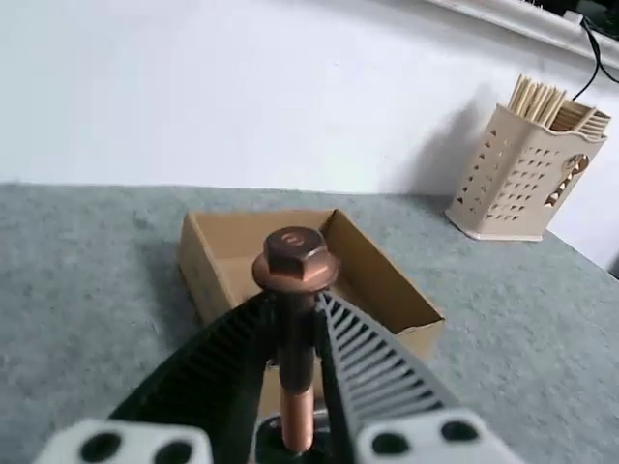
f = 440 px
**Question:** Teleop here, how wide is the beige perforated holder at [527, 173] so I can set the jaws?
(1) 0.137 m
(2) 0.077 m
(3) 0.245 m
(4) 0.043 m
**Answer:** 1

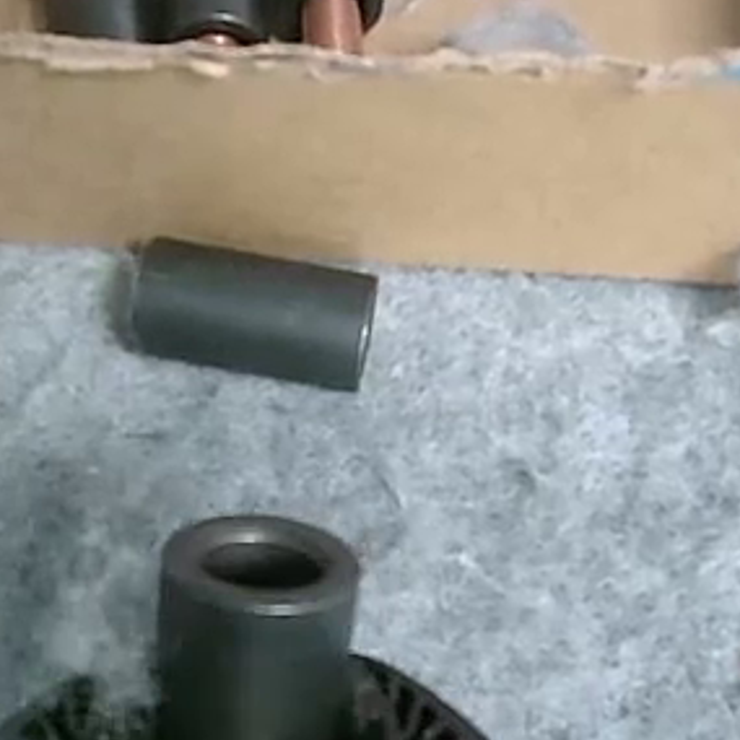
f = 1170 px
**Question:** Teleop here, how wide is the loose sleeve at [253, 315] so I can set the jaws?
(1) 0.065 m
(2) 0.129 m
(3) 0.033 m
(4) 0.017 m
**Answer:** 4

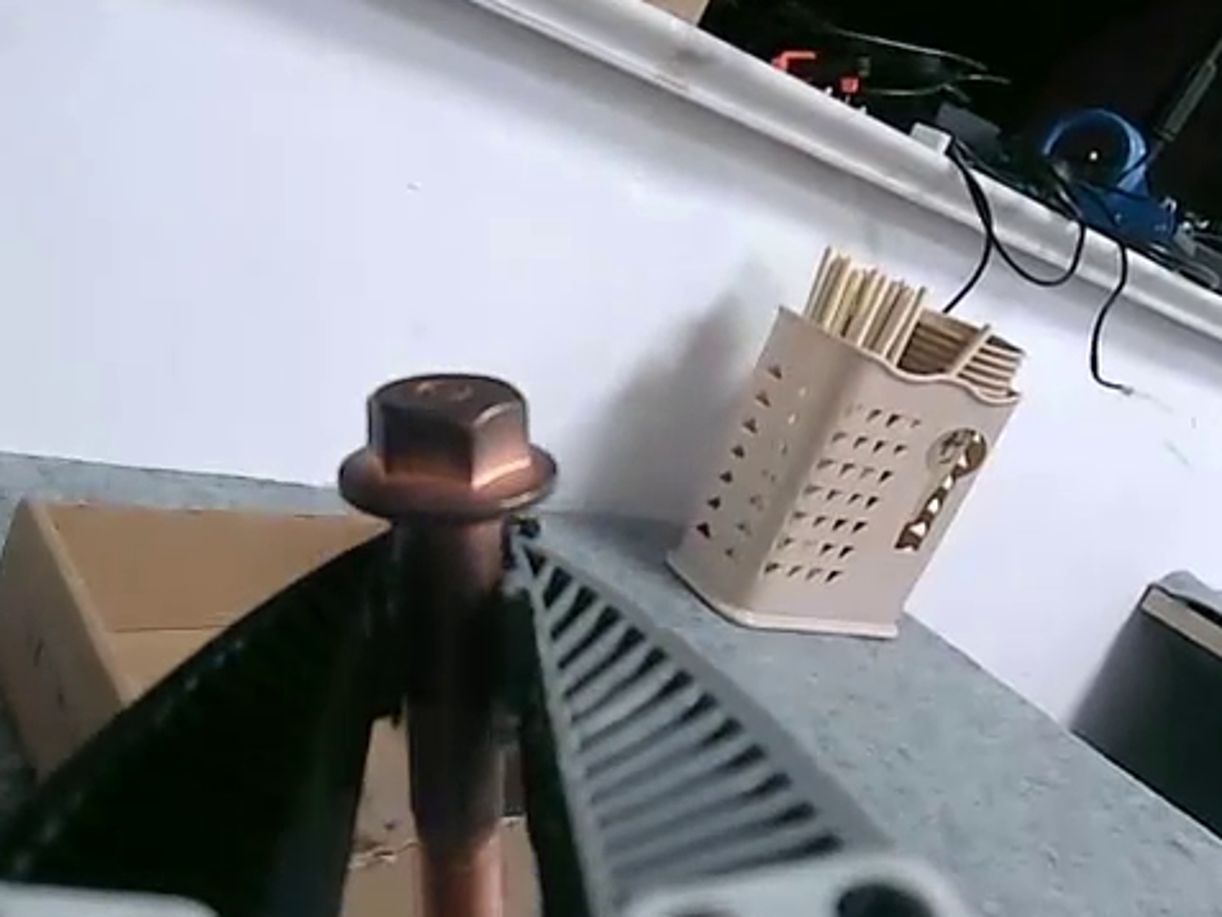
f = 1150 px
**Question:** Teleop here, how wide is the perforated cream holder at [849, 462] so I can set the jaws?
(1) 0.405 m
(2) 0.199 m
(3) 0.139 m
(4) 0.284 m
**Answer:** 3

